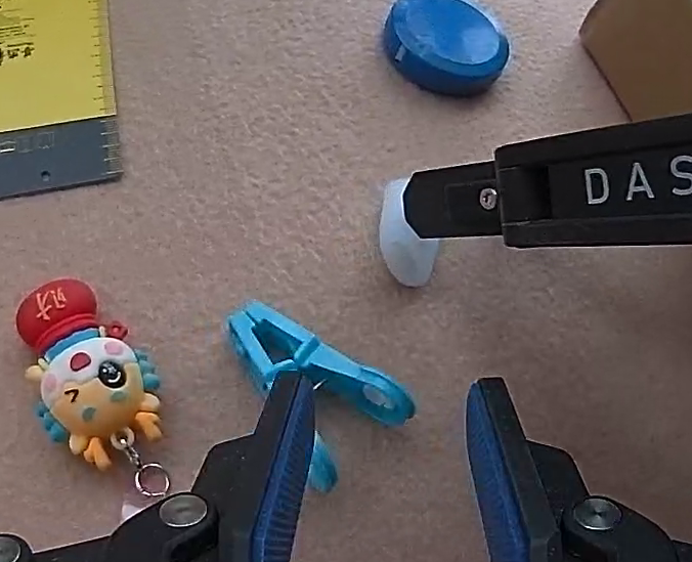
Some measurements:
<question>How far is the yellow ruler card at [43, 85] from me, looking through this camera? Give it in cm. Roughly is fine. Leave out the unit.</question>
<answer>18</answer>
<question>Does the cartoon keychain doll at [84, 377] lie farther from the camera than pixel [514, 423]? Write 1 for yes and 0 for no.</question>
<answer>1</answer>
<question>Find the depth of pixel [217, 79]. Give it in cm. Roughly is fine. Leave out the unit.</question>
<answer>20</answer>
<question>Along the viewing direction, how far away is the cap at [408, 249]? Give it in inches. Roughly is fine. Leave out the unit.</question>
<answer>7</answer>
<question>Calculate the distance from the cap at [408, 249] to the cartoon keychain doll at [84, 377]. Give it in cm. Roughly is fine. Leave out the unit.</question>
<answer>10</answer>
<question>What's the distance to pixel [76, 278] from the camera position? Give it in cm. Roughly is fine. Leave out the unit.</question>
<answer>15</answer>
